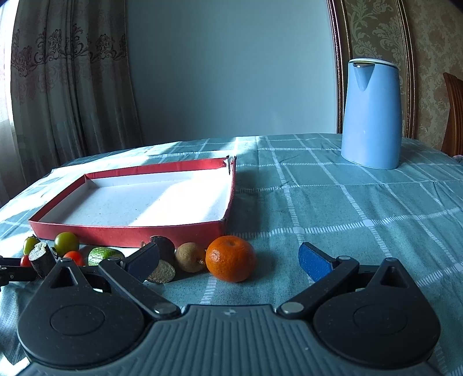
Operator: If a cloth is pulled across the picture starting from the left edge, which gets covered first: the brown round fruit at pixel (x=189, y=255) or the blue kettle?
Options: the brown round fruit | the blue kettle
Robot: the brown round fruit
Operator: Should the camera pan right to bring the blue kettle to the centre of the shot?
Options: no | yes
Robot: yes
Operator: After mirroring the image top-to-bottom, is the empty red box at pixel (x=130, y=229) on the left or right side?
Options: right | left
Robot: left
Operator: Does a rightward nudge carry the empty red box at pixel (x=130, y=229) away from the centre or toward the centre of the image?
Options: away from the centre | toward the centre
Robot: toward the centre
